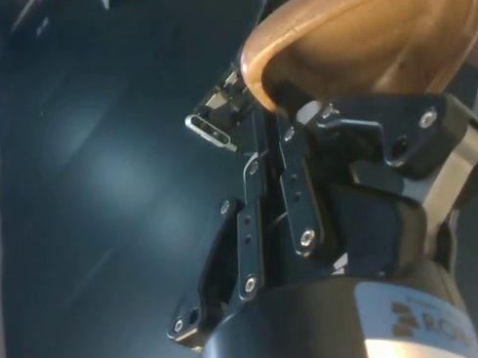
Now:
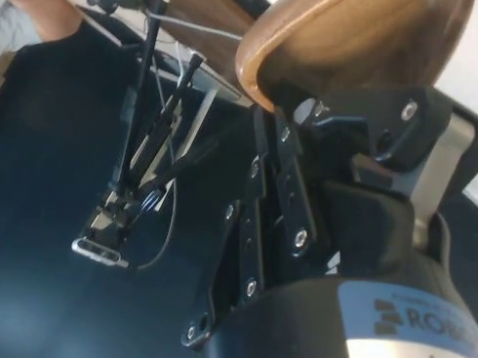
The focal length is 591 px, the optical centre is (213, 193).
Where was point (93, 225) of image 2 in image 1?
[208, 104]
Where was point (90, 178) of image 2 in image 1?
[214, 51]
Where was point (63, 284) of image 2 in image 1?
[173, 152]
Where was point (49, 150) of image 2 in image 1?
[178, 15]
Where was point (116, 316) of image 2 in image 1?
[217, 193]
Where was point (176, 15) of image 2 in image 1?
out of view
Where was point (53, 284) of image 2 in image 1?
[163, 150]
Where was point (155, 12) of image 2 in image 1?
out of view
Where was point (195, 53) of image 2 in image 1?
out of view
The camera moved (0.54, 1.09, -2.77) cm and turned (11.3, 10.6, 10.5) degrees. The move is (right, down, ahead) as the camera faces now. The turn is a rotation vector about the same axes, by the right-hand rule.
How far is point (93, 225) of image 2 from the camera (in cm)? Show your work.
Same point in image 1: (208, 104)
Lens distortion: small
With the camera's turn undone = (208, 104) rotated by (-11.3, -10.6, -10.5) degrees = (92, 233)
Parallax in y = 233 - 225 = 8 px, too small to triangulate
Depth ≈ 108.0 cm
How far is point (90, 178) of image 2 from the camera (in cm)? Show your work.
Same point in image 1: (214, 51)
Lens distortion: small
With the camera's turn undone = (214, 51) rotated by (-11.3, -10.6, -10.5) degrees = (90, 180)
Parallax in y = 180 - 178 = 2 px, too small to triangulate
Depth ≈ 231.3 cm
